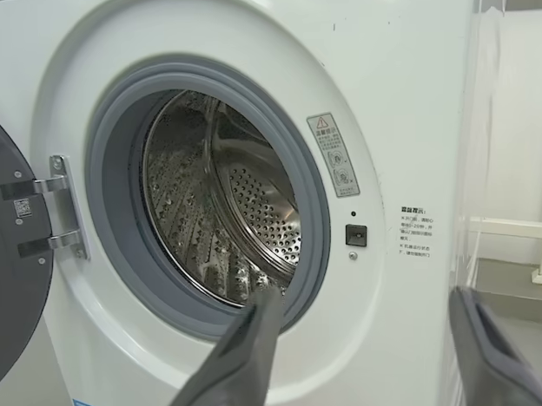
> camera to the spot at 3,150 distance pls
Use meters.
approximately 0.538 meters
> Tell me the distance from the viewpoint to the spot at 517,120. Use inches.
approximately 40.5 inches
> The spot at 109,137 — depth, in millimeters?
approximately 538 millimeters
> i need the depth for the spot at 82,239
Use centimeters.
approximately 61.0 centimeters
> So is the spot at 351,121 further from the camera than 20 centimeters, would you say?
yep
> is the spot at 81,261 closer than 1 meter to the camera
yep
